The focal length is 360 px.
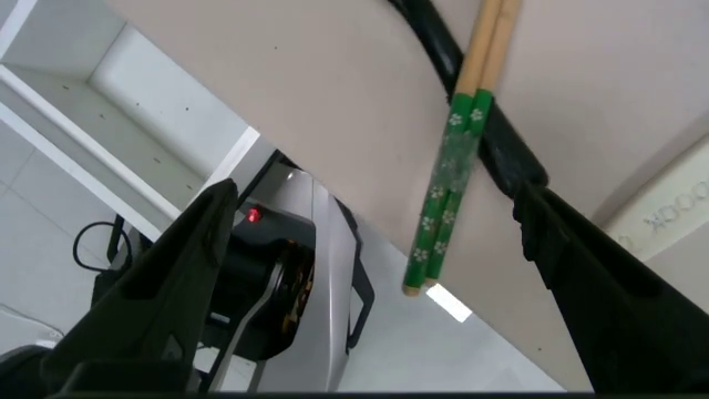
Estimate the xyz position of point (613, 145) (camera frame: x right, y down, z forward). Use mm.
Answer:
(107, -23, 146)

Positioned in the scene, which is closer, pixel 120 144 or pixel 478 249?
pixel 478 249

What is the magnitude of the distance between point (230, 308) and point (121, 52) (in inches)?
20.10

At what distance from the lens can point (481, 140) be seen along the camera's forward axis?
14.4cm

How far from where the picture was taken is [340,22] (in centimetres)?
14.2

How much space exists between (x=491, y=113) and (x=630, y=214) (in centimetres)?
7.1

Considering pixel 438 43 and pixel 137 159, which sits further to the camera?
pixel 137 159

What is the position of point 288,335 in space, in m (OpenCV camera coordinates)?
(-0.142, 0.301, 0.804)

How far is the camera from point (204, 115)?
0.560m

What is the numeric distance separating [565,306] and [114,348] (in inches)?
4.07

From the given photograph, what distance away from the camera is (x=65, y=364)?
0.198 ft

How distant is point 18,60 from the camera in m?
0.452

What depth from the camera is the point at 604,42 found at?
140mm

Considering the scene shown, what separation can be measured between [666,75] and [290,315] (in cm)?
78.7

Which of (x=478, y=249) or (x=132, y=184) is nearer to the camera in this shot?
(x=478, y=249)

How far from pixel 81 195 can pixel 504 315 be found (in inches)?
45.97

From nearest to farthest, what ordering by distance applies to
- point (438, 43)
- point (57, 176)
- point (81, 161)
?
point (438, 43) → point (81, 161) → point (57, 176)

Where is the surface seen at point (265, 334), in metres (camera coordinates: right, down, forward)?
(-0.200, 0.307, 0.827)

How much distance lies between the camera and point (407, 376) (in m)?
1.048

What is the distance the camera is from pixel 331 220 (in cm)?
71.1

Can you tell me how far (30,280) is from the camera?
1.092 metres

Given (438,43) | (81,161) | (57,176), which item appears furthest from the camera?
(57,176)

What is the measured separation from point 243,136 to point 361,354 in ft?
2.694
